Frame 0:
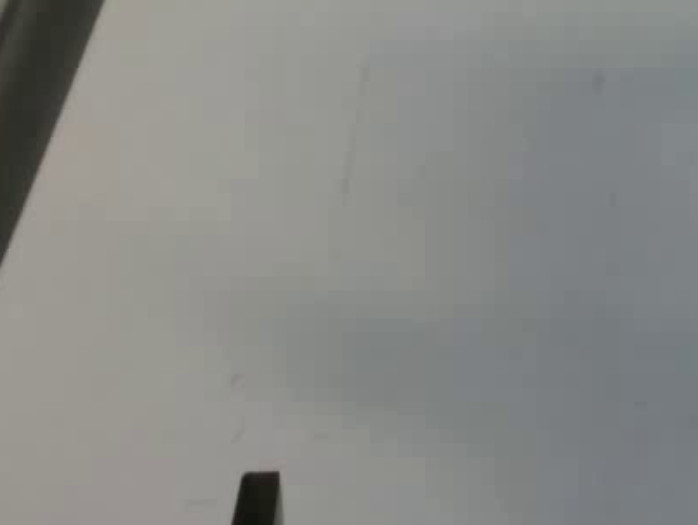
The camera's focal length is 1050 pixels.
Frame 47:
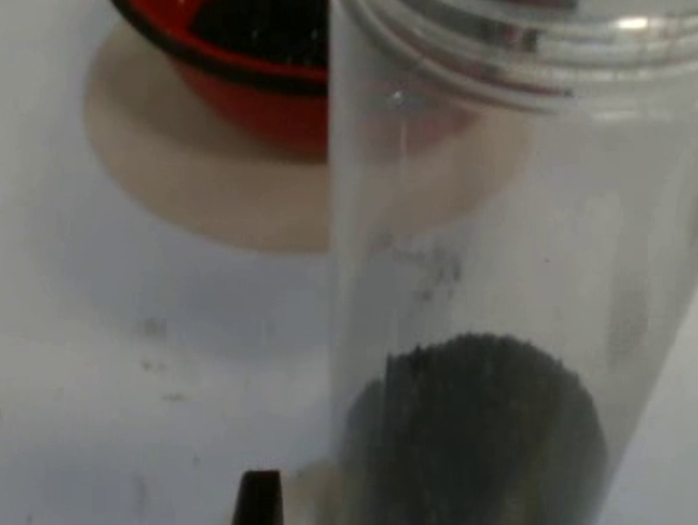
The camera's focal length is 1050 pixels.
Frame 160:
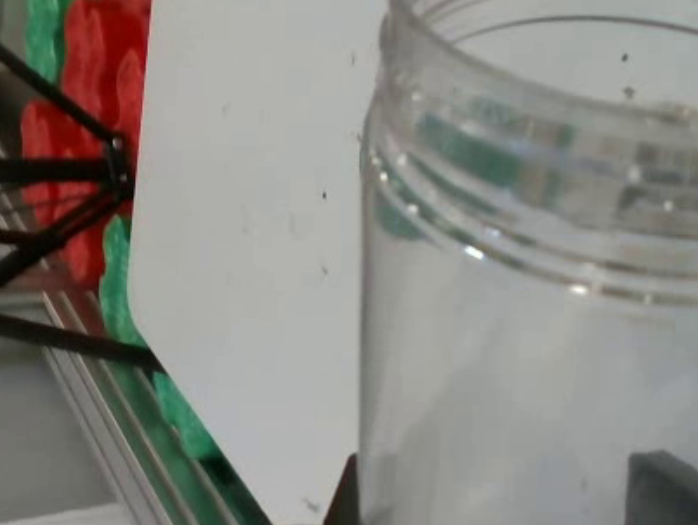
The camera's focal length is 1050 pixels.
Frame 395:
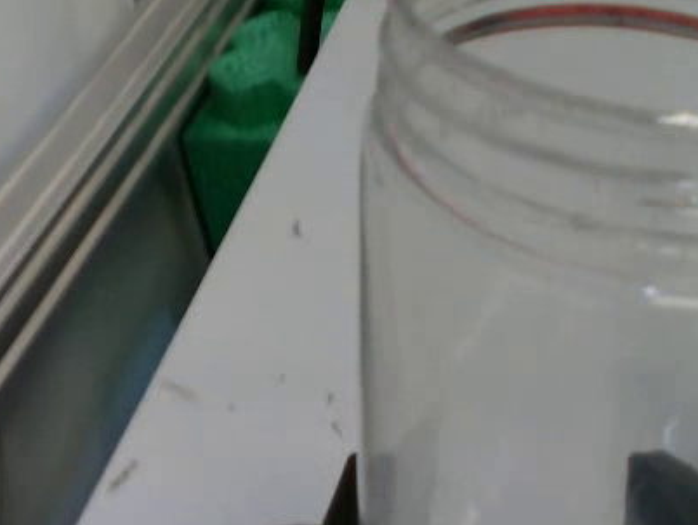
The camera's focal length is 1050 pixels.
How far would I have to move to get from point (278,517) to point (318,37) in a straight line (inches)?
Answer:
19.1 inches
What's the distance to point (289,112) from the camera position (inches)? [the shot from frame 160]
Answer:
21.5 inches
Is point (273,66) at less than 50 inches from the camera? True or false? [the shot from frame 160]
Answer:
true
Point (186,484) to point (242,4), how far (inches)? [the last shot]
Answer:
24.0 inches
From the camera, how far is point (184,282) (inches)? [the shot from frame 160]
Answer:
27.0 inches
